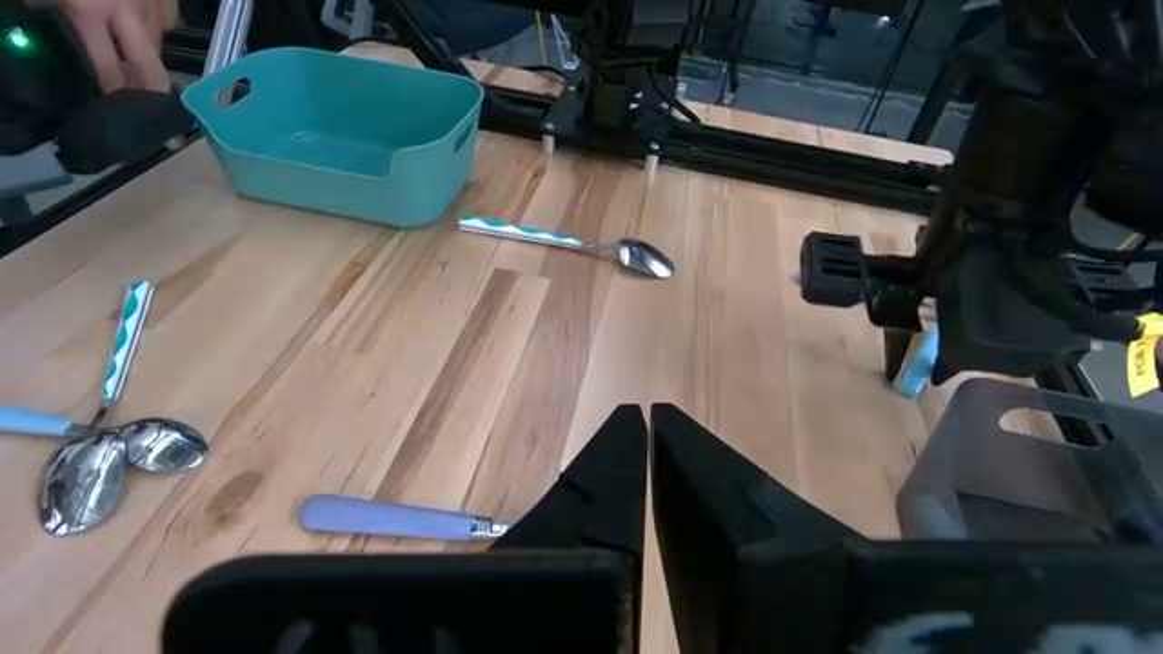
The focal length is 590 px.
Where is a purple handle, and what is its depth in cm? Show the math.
Pixel: (337, 515)
Edges: (301, 511), (473, 524)
Apparent span = sqrt((473 - 301)**2 + (524 - 511)**2) = 172 px
Physical span ~ 8.5 cm
Depth = focal length * physical span / apparent span = 590 * 8.5 / 172 = 29.2 cm
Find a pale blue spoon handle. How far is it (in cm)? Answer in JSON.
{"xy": [139, 291], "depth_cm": 38.2}
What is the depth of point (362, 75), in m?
0.540
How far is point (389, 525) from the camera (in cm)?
28.8
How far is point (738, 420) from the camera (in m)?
0.369
